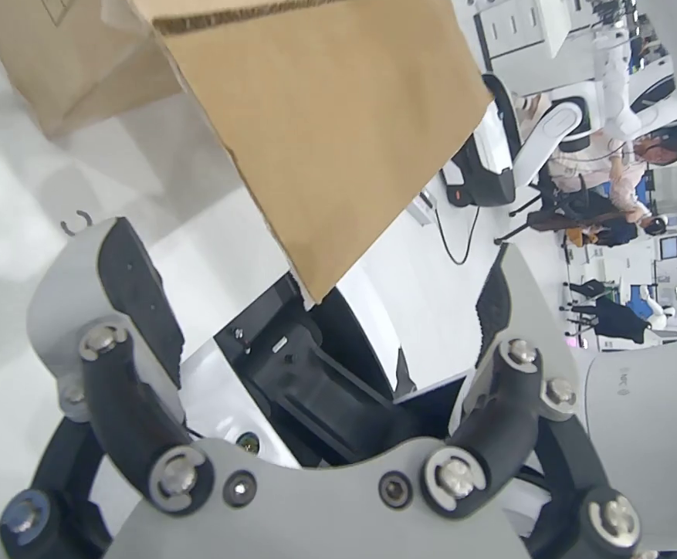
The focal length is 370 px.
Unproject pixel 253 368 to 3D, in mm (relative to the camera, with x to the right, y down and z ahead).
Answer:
(-179, 188, 798)

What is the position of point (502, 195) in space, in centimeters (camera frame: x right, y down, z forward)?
(86.9, -44.4, 195.6)

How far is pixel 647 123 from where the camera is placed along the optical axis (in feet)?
4.501

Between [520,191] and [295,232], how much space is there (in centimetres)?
301.3

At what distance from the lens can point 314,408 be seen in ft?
2.756

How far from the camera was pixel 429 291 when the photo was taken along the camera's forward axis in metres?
1.967

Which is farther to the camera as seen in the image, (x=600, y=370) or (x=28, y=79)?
(x=600, y=370)

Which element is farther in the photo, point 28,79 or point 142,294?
point 28,79

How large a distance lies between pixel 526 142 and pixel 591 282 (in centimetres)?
376.6

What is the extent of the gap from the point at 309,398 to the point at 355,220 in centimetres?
72.8

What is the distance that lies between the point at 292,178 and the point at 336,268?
4.5 centimetres

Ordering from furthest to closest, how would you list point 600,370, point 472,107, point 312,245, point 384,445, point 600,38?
1. point 600,38
2. point 384,445
3. point 600,370
4. point 472,107
5. point 312,245

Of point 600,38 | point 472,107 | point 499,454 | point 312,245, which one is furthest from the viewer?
point 600,38

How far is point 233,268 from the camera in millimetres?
343

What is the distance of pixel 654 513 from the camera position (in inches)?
14.53

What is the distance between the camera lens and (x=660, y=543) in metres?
0.378

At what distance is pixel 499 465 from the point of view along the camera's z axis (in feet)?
0.221

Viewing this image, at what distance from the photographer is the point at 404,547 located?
5.8 centimetres

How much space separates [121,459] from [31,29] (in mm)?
197

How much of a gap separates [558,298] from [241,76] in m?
5.323

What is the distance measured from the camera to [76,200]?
234mm

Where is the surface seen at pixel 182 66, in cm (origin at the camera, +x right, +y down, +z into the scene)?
(-5.5, -7.5, 11.8)
